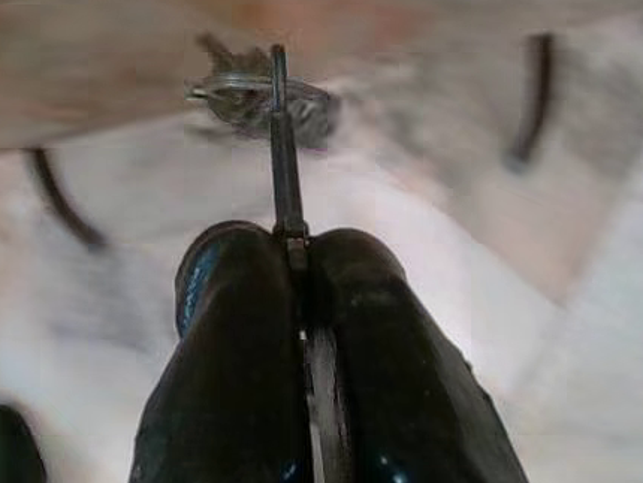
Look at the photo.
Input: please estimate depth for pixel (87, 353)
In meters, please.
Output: 0.669 metres
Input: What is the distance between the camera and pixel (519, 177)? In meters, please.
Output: 0.666 metres
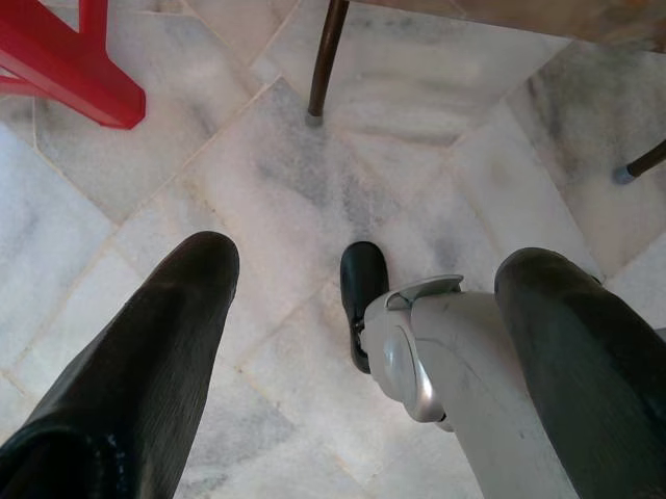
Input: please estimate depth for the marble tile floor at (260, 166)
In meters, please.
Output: 0.638 metres
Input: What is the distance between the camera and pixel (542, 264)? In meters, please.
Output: 0.092 metres
